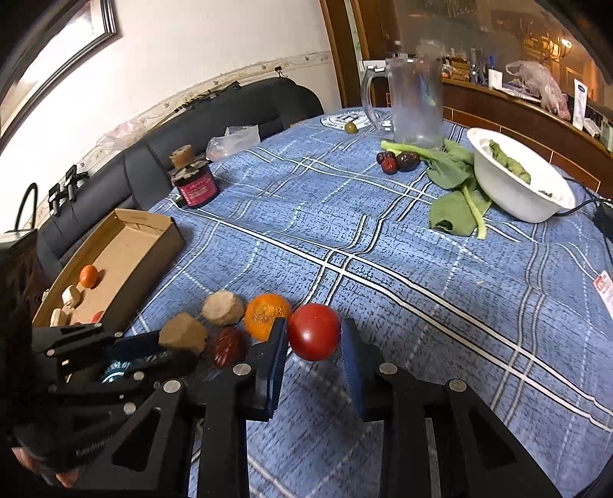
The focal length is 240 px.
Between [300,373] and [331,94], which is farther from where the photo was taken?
[331,94]

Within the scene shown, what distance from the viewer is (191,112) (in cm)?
87.6

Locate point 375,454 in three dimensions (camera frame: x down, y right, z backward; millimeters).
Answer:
(106, 35, -96)

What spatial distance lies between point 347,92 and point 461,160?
124.0cm

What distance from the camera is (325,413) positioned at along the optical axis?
11.9cm

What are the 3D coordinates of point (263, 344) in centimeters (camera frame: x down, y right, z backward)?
(3.5, -2.1, -9.5)

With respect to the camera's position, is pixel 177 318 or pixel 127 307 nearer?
pixel 177 318

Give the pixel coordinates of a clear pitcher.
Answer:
[416, 100]

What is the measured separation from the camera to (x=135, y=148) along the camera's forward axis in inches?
31.01

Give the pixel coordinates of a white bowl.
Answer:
(513,199)

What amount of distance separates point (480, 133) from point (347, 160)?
191 mm

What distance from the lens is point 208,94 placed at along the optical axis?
93.2 centimetres

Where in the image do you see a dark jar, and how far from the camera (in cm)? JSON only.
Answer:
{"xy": [195, 184], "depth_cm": 28.8}

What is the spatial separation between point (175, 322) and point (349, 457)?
146mm

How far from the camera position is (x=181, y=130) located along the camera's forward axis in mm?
852

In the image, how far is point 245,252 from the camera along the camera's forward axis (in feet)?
0.71

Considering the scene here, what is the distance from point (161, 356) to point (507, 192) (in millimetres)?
319

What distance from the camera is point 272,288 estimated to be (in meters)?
0.19

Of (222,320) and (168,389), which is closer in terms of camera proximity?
(168,389)

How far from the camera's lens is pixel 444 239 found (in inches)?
6.65

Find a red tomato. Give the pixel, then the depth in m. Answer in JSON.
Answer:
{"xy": [314, 331], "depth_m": 0.116}
